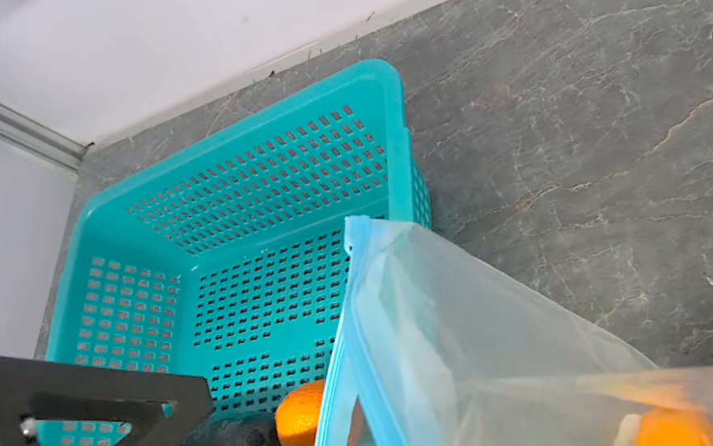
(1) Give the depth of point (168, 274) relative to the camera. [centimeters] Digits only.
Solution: 57.5
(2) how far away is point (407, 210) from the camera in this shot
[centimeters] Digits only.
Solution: 31.5
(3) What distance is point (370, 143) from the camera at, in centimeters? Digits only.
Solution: 42.0
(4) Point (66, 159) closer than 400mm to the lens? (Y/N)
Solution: N
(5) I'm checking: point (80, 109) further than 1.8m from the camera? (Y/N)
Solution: N
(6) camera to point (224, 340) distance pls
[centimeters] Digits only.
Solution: 52.3
